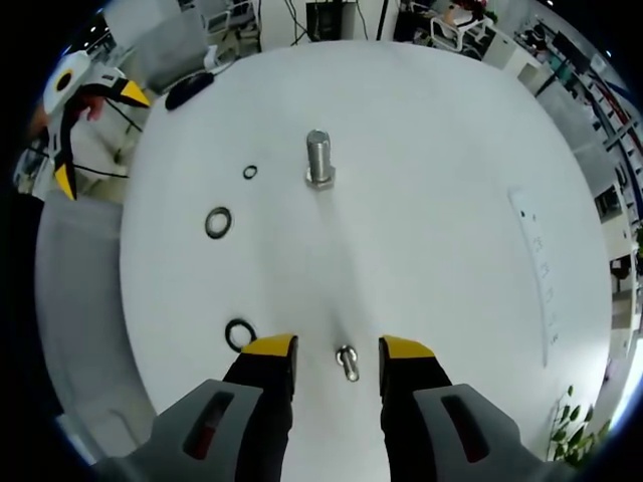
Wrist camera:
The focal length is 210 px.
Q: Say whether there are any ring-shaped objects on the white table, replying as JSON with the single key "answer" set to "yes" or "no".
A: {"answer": "yes"}
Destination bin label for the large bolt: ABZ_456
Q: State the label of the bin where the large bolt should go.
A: The large bolt should go in the bin labelled ABZ_456.
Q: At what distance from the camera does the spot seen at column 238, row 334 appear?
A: About 7.0 inches from the camera.
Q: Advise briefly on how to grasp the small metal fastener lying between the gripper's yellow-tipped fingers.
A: Close the fingers gently around its shaft.
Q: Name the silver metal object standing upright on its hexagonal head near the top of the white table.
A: a large bolt
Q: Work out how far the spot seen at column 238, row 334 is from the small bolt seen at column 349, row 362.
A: Roughly 4.2 inches in a straight line.
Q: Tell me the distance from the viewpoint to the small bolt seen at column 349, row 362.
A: That's 6.6 inches.
